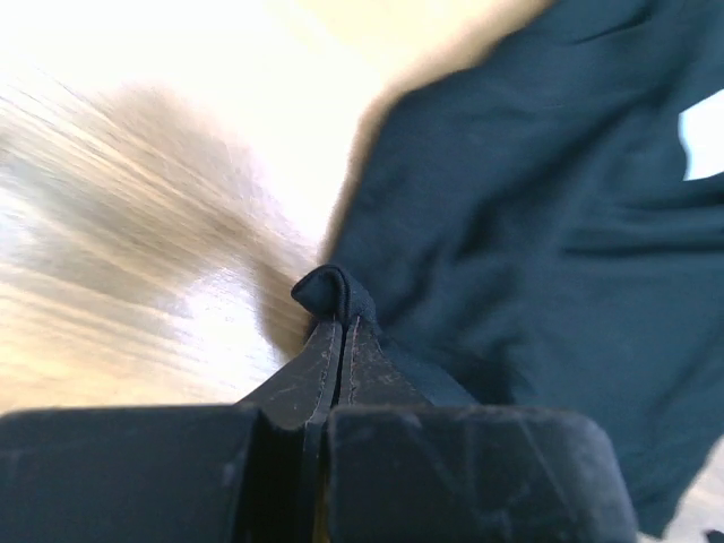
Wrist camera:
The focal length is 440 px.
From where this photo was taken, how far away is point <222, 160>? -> 167 mm
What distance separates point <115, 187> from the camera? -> 154 mm
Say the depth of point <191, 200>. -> 166 mm
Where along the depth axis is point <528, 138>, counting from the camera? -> 224 mm
